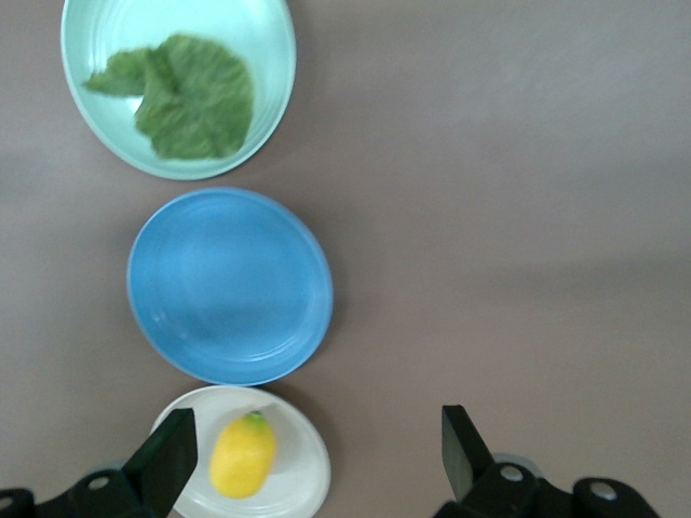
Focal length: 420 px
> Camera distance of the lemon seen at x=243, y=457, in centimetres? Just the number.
39.3
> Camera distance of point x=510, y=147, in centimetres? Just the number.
36.1
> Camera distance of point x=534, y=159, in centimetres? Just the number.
36.2
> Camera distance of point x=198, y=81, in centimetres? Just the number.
34.9
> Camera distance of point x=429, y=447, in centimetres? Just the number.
44.7
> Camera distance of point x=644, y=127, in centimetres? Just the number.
34.7
